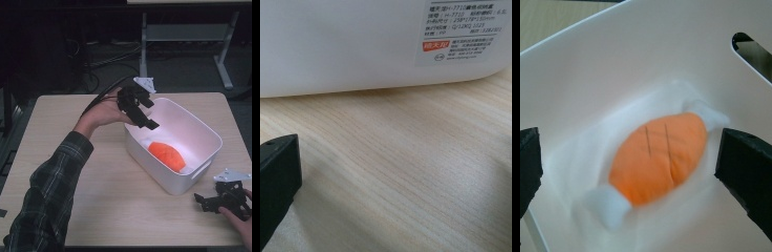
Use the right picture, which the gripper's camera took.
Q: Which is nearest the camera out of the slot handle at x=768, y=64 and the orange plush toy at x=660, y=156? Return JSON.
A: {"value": "orange plush toy"}
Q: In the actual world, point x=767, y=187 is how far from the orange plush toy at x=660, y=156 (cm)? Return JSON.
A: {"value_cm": 17}
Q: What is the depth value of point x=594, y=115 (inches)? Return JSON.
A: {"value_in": 11}
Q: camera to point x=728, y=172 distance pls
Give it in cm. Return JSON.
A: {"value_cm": 10}
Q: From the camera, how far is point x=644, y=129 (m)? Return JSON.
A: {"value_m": 0.26}
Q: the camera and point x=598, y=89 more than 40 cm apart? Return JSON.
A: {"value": false}
